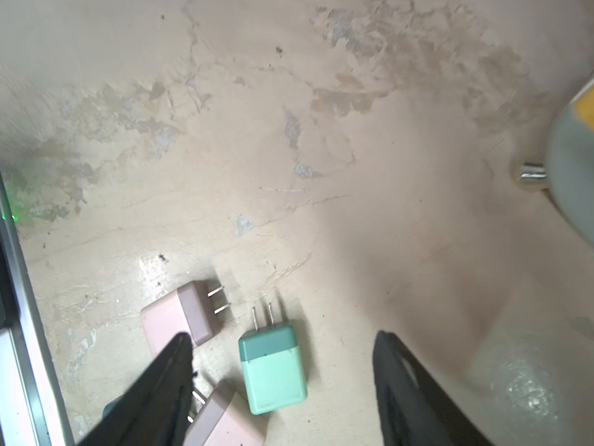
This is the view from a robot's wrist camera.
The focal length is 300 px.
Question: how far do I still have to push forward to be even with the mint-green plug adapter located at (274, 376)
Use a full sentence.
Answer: The remaining forward travel before the fingers are even with the mint-green plug adapter located at (274, 376) is 6.5 cm.

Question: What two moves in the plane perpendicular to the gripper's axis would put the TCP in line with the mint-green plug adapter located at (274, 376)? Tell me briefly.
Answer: Go 0.9 cm to the left and 11.4 cm down.

